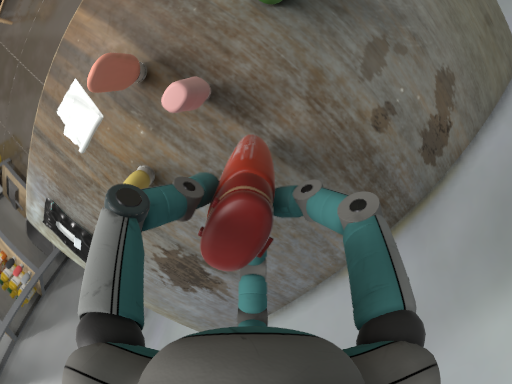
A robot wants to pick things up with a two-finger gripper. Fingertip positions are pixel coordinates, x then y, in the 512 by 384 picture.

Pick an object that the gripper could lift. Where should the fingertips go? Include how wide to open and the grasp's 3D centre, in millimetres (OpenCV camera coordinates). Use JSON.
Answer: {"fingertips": [[96, 100], [125, 44]], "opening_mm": 75, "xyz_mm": [-165, -134, 186]}

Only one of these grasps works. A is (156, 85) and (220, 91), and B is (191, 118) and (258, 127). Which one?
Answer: A

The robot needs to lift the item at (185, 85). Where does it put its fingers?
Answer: [[183, 69], [191, 118]]

